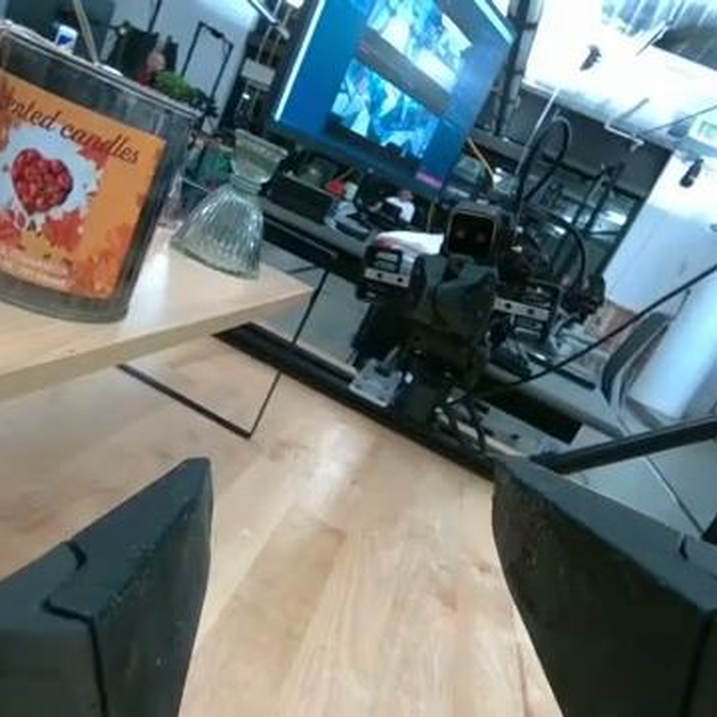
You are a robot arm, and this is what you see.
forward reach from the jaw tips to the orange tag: 141 mm
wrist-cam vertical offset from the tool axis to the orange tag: 46 mm up
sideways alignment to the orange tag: 90 mm left
